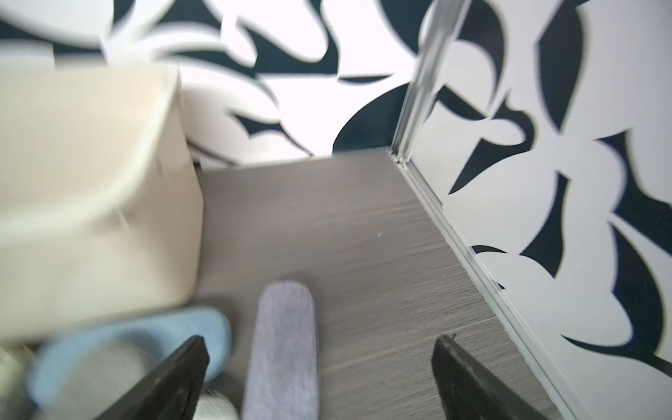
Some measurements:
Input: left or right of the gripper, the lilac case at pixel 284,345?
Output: left
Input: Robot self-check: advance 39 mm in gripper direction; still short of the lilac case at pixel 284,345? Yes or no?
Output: yes
